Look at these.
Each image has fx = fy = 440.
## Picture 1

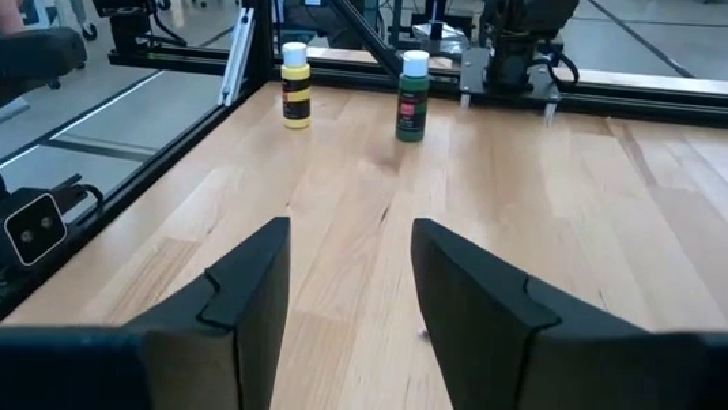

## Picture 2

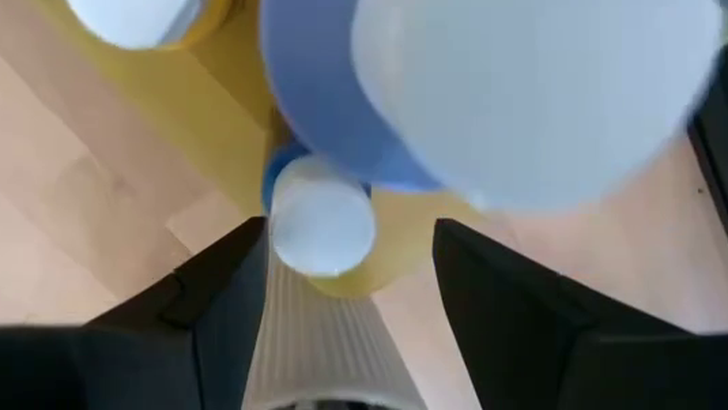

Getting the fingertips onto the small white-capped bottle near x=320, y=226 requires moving 9 mm left, 1 mm up and 3 mm forward.
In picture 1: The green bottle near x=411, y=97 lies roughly 400 mm from the fingertips.
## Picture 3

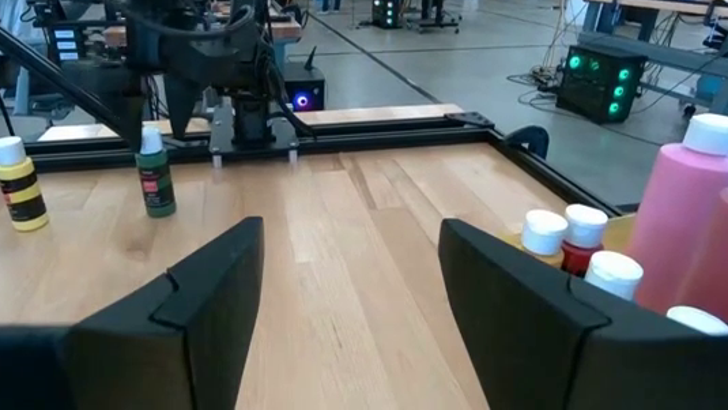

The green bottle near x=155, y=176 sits 414 mm from the gripper's fingertips.
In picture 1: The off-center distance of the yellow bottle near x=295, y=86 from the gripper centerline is 34 mm left.
